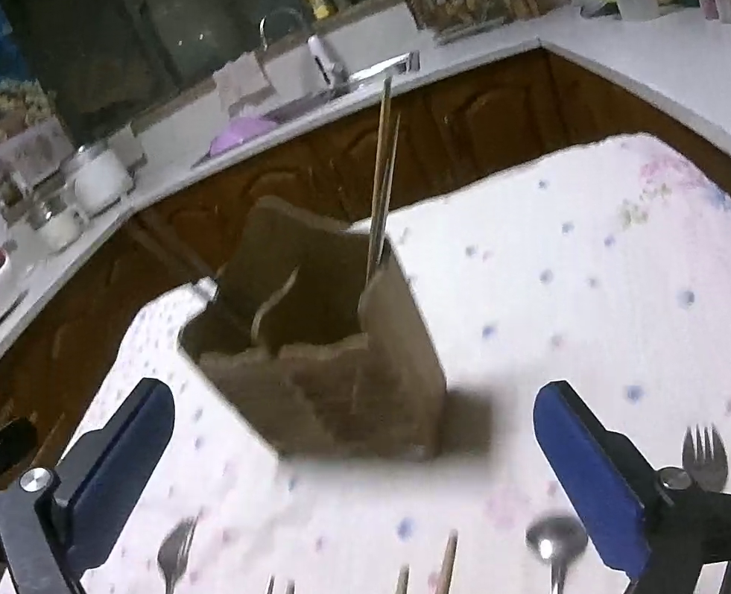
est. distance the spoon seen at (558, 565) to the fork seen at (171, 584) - 10.7 inches
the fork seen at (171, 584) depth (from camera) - 11.0 inches
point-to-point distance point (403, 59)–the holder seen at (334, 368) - 57.3 inches
